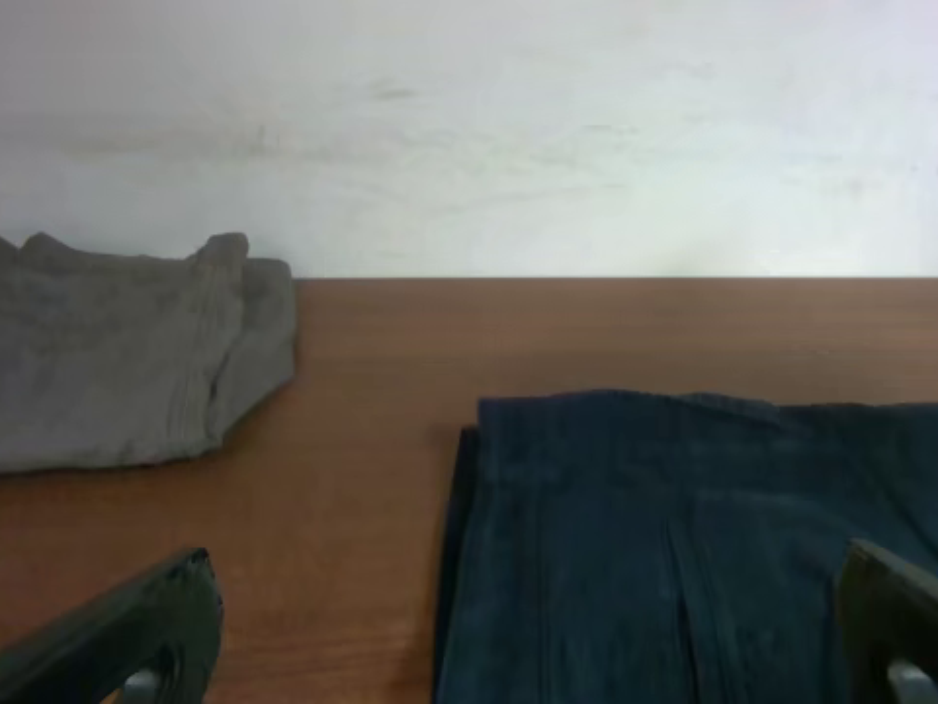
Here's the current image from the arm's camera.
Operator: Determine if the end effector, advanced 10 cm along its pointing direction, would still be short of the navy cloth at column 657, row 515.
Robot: yep
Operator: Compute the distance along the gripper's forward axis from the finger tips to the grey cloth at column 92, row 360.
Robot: 0.298 m
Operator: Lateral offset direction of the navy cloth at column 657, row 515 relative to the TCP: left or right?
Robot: right
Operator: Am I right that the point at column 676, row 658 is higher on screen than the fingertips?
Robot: nope
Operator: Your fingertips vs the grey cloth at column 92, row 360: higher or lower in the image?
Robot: lower
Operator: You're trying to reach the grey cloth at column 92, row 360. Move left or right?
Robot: left
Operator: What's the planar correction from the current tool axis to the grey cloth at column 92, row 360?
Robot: 0.289 m to the left, 0.114 m down
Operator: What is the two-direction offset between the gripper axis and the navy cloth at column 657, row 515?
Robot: 0.070 m to the right, 0.162 m down
